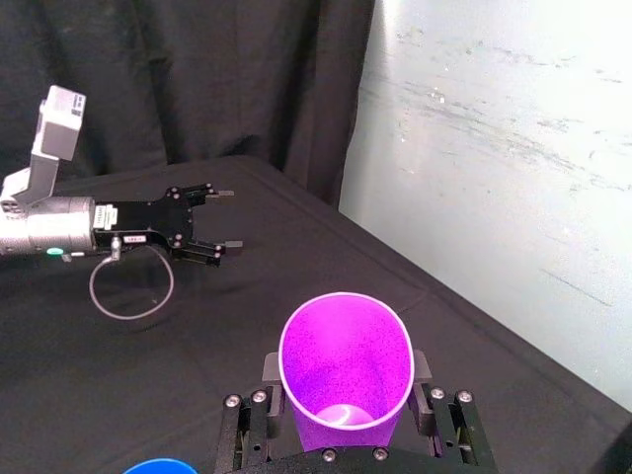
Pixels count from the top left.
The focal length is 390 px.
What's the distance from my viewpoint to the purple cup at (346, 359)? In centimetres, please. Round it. approximately 20 cm
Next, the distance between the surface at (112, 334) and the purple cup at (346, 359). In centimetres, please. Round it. approximately 35 cm
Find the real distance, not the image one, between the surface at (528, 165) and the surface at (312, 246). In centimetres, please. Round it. approximately 41 cm
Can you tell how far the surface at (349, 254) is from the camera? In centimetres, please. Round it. approximately 61 cm
